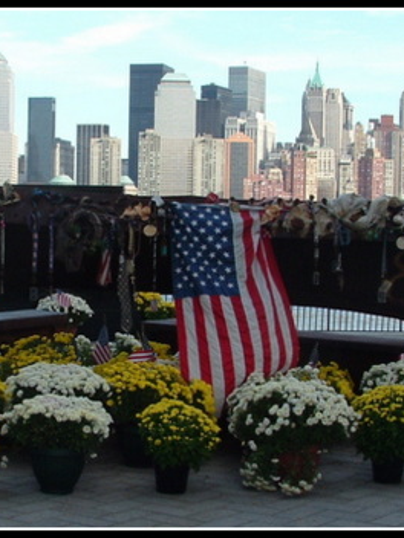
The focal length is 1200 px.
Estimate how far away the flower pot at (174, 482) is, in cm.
977.3
